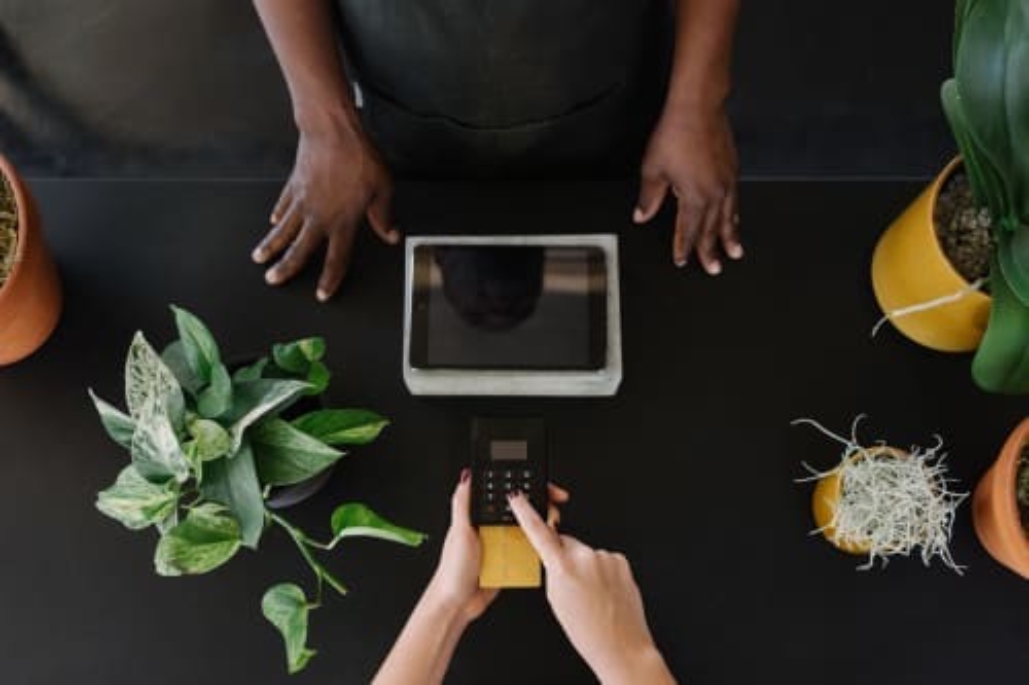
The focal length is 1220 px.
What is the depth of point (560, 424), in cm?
128.1
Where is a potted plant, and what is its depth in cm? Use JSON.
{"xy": [231, 459], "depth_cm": 107.4}
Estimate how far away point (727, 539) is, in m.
1.248
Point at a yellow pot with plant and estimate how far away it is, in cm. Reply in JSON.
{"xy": [885, 500], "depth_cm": 116.4}
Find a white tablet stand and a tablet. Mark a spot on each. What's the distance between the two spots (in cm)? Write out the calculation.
White tablet stand: pixel (519, 377), depth: about 123.5 cm
Tablet: pixel (511, 315), depth: about 123.9 cm
Offset across the image: about 6.3 cm
Depth offset = 123.9 - 123.5 = 0.4 cm
Distance = sqrt(offset across the image^2 + depth offset^2) = sqrt(6.3^2 + 0.4^2) = 6.3 cm
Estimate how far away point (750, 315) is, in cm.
132.1
